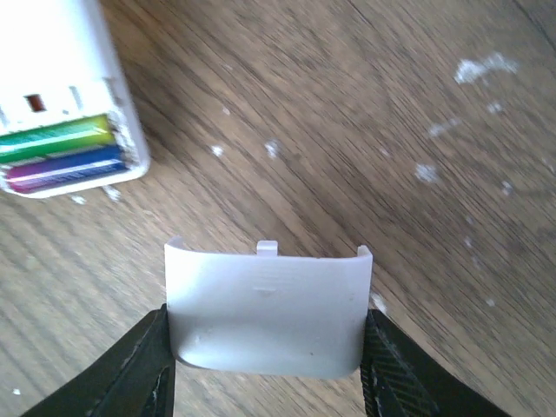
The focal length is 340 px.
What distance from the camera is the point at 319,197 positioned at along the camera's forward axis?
14.1 cm

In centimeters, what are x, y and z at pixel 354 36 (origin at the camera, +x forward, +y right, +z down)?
(13.8, 3.2, -7.1)

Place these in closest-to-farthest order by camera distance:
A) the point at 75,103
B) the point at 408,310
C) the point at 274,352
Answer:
1. the point at 274,352
2. the point at 75,103
3. the point at 408,310

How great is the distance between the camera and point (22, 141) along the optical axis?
4.63 inches

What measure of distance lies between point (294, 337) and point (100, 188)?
116 millimetres

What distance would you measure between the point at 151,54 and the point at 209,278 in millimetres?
114

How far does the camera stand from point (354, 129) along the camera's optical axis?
0.14 meters

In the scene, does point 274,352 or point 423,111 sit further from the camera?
point 423,111

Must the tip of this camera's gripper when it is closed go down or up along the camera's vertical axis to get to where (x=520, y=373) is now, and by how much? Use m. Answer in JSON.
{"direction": "down", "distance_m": 0.031}

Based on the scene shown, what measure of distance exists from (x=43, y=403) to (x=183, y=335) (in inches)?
1.44

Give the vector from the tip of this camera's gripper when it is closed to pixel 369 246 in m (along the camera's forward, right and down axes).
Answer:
(0.044, 0.037, -0.019)

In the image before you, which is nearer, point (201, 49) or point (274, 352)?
point (274, 352)

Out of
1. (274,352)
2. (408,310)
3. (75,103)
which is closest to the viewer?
(274,352)

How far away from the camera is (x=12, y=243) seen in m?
0.16

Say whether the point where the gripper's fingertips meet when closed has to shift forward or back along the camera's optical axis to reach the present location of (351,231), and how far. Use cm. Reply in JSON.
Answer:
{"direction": "forward", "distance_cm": 4.5}

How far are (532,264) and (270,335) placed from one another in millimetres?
113

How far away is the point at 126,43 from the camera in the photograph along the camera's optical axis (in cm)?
15.0

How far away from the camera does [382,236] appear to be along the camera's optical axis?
138 mm

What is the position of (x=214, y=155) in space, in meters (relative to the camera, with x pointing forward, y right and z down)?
(0.146, -0.027, -0.023)

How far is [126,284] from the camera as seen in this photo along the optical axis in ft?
0.50

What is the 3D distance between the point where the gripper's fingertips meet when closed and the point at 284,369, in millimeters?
11

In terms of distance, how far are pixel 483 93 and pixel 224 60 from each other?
10.6 centimetres

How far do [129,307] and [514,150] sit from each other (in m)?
0.17

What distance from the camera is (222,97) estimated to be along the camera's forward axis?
0.14m

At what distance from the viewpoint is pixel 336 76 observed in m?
0.14

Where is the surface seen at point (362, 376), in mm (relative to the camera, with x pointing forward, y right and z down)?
(94, 24, 47)
